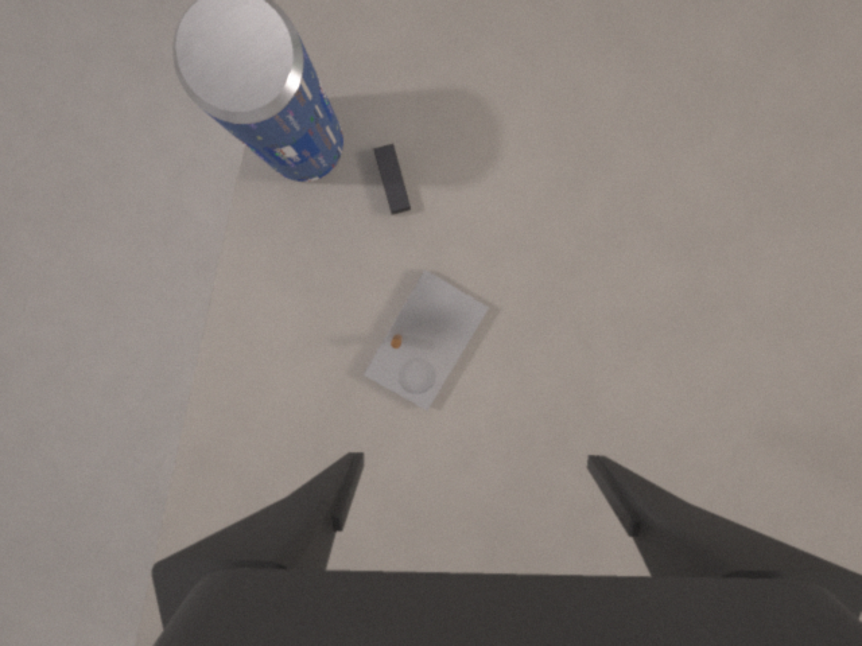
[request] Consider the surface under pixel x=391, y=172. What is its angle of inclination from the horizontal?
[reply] about 0 deg
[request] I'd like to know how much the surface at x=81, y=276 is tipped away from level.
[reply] about 0 deg
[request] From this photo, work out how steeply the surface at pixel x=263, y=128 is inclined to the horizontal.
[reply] about 90 deg
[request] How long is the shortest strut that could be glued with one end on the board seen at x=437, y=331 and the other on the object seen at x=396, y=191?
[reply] about 51 millimeters
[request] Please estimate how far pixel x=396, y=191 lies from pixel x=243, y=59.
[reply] about 137 millimeters
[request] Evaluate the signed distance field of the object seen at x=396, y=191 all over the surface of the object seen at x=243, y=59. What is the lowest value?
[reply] about 25 millimeters
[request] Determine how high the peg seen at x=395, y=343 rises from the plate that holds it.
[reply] about 27 millimeters
